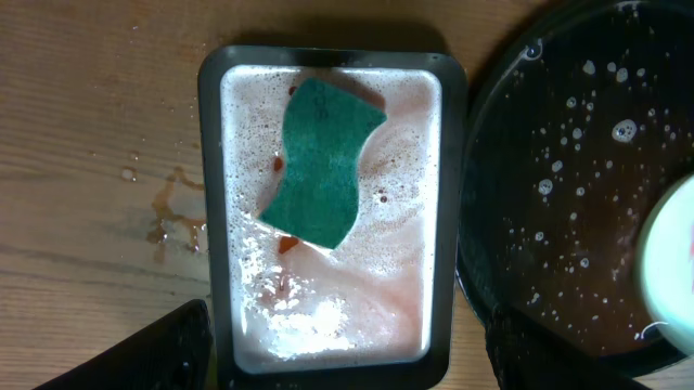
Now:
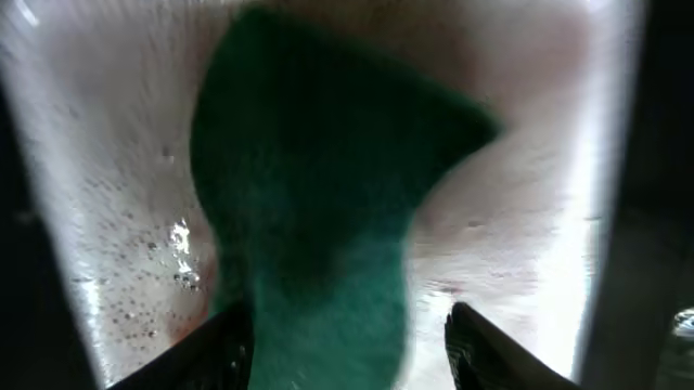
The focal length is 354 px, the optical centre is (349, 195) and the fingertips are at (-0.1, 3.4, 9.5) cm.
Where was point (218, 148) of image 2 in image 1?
[292, 122]
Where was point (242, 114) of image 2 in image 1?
[302, 110]
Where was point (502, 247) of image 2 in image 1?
[404, 173]
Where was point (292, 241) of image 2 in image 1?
[315, 154]
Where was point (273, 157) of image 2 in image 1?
[312, 124]
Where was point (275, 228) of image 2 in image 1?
[310, 149]
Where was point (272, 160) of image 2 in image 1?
[312, 125]
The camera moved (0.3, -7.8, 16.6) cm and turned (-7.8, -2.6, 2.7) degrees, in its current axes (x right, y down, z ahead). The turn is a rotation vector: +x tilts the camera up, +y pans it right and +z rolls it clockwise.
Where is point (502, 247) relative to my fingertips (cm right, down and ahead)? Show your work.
Same point in image 1: (404, 173)
Lens distortion: small
Without the rotation = (404, 173) rotated by (7.8, 2.6, -2.7) degrees = (419, 120)
Shift in y = 120 - 247 = -127 px
Pixels from centre = 120 - 195 = -75 px
Depth = (focal length * move down - pixels from centre * move ahead) / shift = (354 * (-7.8) - (-75) * 16.6) / (-127) = (-2761.2 - (-1245)) / (-127) = -1516.2 / (-127) = 11.9 cm
Right of the camera = (x - centre x) * depth / focal length = (502 - 349) * 11.9 / 354 = 5.1 cm
Down from the camera = (y - centre y) * depth / focal length = (247 - 195) * 11.9 / 354 = 1.7 cm
Offset = (right, down, depth) - fingertips = (5.1, 1.7, 11.9) - (-0.1, 3.4, 9.5) = (5.2, -1.7, 2.4) cm
If I closed now, would that point be between the fingertips? no
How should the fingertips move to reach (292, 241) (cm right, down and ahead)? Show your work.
Same point in image 1: (315, 154)
Lens distortion: small
Without the rotation = (315, 154) rotated by (7.8, 2.6, -2.7) degrees = (327, 106)
Shift in y = 106 - 241 = -135 px
Pixels from centre = 106 - 195 = -89 px
Depth = (focal length * move down - pixels from centre * move ahead) / shift = (354 * (-7.8) - (-89) * 16.6) / (-135) = (-2761.2 - (-1477.4)) / (-135) = -1283.8 / (-135) = 9.5 cm
Right of the camera = (x - centre x) * depth / focal length = (292 - 349) * 9.5 / 354 = -1.5 cm
Down from the camera = (y - centre y) * depth / focal length = (241 - 195) * 9.5 / 354 = 1.2 cm
Offset = (right, down, depth) - fingertips = (-1.5, 1.2, 9.5) - (-0.1, 3.4, 9.5) = (-1.4, -2.2, 0.0) cm
If I closed now, would that point be between the fingertips? no
